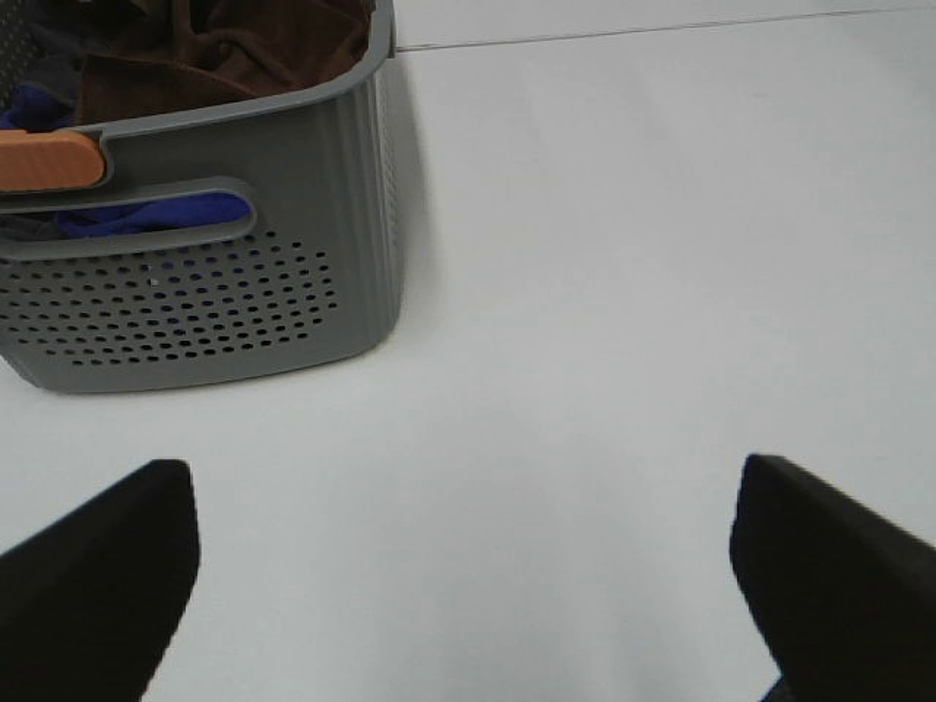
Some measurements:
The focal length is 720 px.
Query: if the hand moves 20 cm straight ahead, does it still fall short of the grey perforated basket at (221,307)
A. No
B. Yes
Result: B
Query: How far should the hand move laterally to line up with the grey perforated basket at (221,307)?
A. 12 cm right
B. 12 cm left
Result: B
